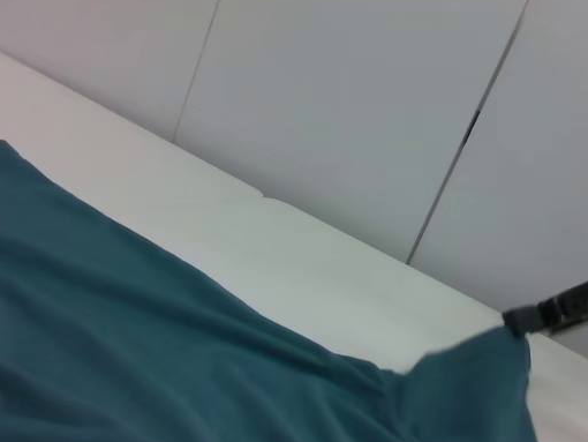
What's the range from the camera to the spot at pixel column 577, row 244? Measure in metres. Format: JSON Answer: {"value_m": 0.81}
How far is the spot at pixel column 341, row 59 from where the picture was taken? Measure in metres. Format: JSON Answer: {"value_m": 0.90}
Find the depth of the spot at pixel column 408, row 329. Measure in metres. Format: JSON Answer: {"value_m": 0.65}
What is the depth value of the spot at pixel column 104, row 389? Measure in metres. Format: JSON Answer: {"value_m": 0.37}
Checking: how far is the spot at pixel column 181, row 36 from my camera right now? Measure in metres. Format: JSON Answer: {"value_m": 0.99}
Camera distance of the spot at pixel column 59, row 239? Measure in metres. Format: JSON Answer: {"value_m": 0.53}
